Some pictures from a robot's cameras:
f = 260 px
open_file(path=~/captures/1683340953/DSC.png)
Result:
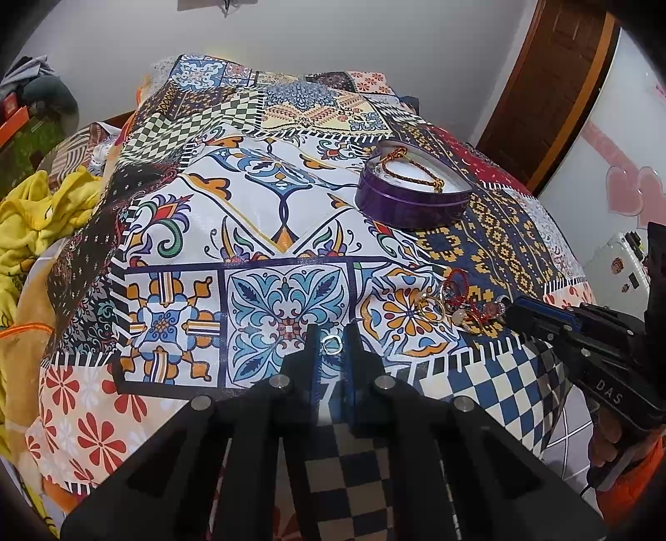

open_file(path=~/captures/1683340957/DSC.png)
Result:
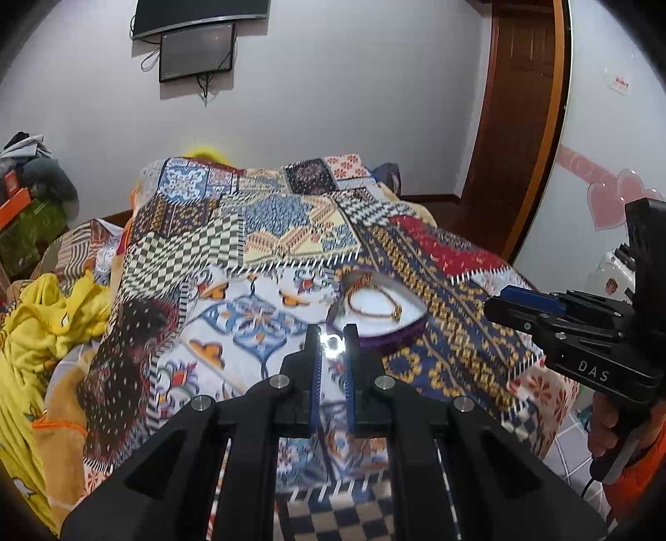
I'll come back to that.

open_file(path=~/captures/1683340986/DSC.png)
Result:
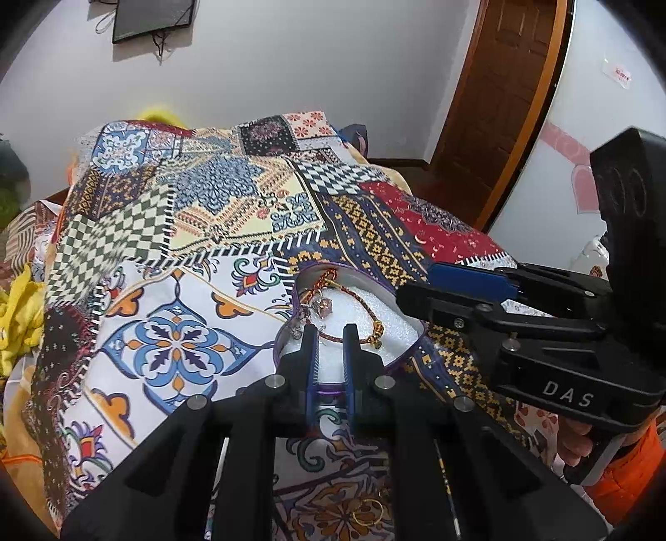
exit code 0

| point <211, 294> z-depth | 20cm. |
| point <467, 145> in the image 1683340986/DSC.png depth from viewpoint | 160cm. |
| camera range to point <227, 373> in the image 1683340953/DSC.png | 11cm. |
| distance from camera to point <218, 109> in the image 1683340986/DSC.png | 106cm. |
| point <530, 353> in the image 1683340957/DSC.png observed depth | 22cm. |
